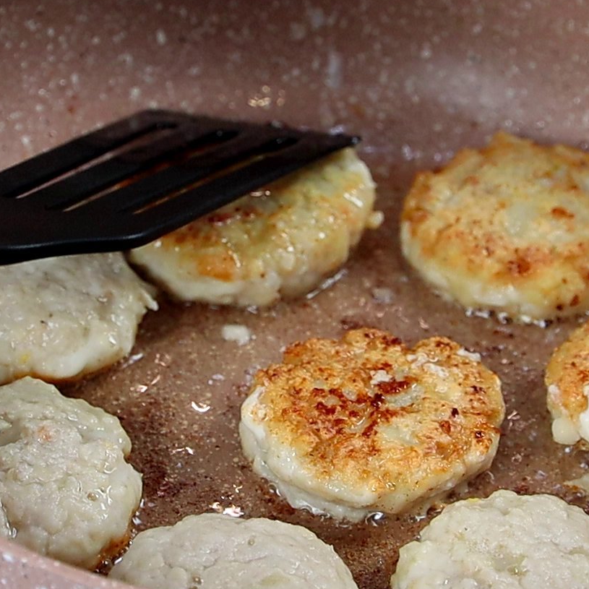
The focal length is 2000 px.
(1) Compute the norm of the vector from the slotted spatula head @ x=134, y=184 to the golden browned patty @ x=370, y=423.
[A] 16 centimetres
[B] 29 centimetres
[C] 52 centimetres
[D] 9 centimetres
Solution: [D]
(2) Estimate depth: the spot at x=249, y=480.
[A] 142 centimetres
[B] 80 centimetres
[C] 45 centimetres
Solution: [C]
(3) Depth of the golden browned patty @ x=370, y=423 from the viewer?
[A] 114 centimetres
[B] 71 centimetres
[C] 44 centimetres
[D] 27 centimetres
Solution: [C]
